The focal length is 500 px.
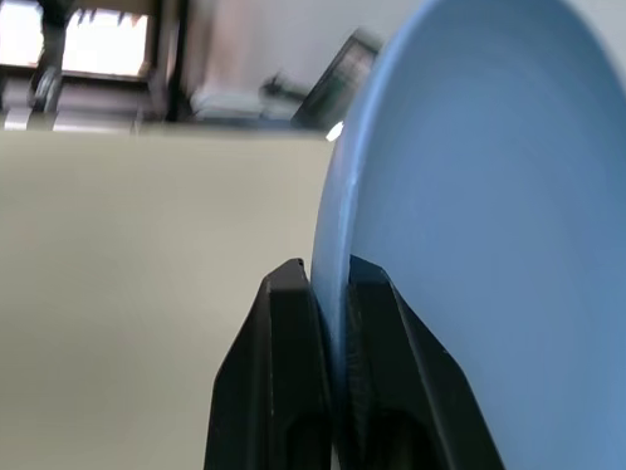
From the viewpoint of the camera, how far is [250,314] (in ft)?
0.251

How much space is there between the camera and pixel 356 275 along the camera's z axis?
0.260 feet

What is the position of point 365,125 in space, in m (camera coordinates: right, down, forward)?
(0.009, -0.018, 0.084)

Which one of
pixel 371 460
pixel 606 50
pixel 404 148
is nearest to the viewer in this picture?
pixel 371 460

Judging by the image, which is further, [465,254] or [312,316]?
[465,254]

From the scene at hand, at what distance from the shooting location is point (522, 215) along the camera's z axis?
0.514ft

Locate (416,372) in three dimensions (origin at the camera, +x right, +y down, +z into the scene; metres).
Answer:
(0.014, 0.018, 0.067)

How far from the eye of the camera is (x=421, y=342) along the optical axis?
0.232 ft

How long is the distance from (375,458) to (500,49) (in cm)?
12.3

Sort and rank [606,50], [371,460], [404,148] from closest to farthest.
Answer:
[371,460] < [404,148] < [606,50]

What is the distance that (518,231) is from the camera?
0.506ft

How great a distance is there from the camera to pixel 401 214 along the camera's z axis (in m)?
0.123

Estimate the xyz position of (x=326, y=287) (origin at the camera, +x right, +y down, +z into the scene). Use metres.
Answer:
(0.002, 0.008, 0.078)

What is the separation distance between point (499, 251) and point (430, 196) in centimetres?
3.2

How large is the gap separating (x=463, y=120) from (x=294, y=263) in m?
0.076

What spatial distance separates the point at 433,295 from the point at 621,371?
103 mm

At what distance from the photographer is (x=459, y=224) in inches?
5.35

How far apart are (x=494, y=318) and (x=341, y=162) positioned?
8.1cm

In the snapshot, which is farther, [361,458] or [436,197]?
[436,197]

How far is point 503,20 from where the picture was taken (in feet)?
0.456

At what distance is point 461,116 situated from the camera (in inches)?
5.43

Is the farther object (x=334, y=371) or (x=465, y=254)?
(x=465, y=254)
